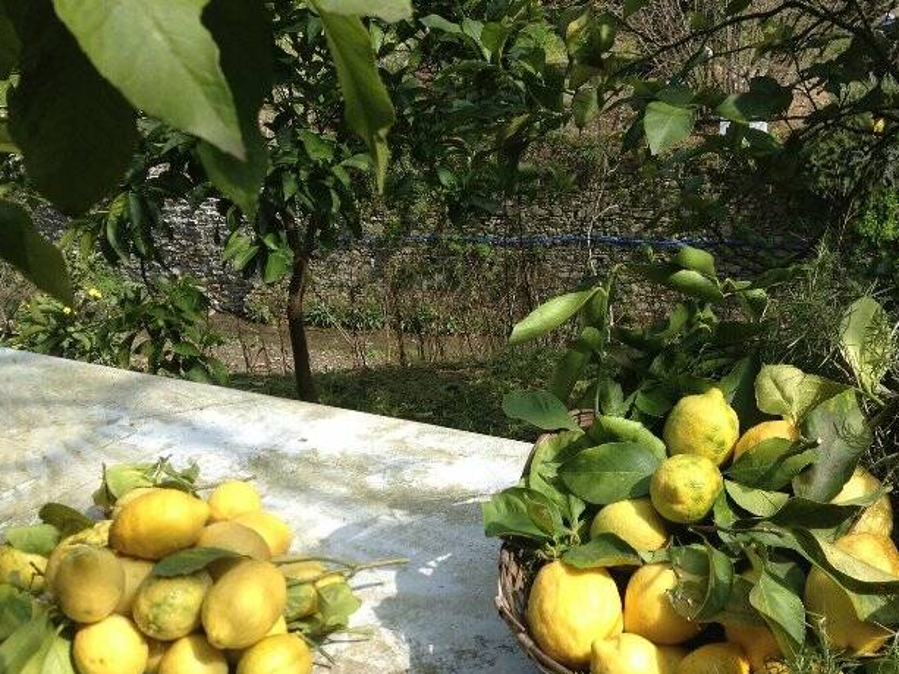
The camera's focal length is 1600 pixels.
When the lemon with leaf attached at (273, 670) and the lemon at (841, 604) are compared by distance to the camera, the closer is the lemon.
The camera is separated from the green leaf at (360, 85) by 0.80 meters.
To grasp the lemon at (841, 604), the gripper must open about 0.08 meters.
